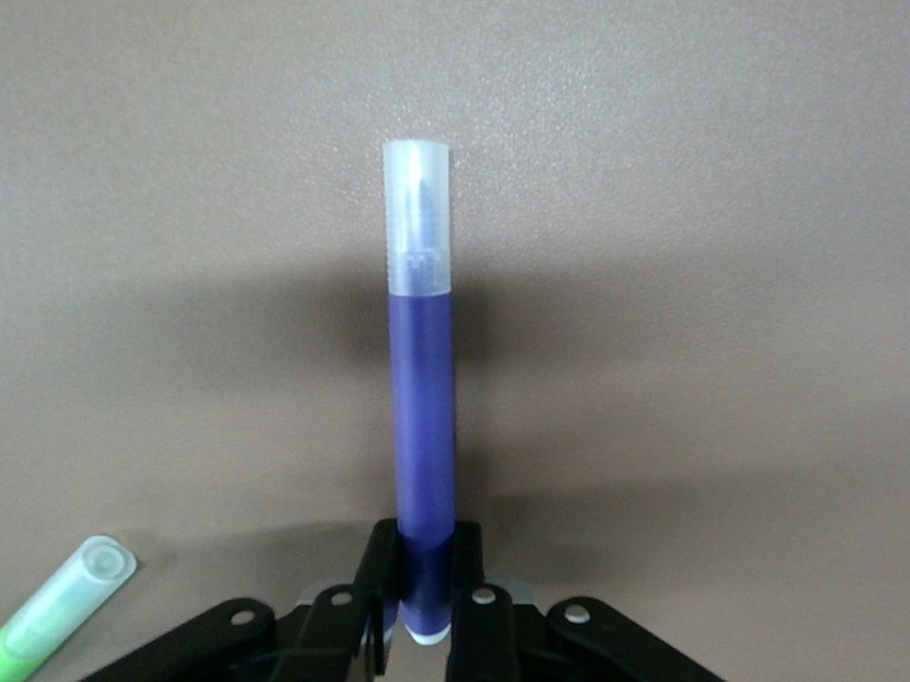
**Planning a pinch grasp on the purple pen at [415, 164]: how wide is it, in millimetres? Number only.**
14

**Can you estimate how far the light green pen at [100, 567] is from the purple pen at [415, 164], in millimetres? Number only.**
139

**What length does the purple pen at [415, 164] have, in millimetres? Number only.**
128

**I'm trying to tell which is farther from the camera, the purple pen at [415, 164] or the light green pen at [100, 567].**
light green pen

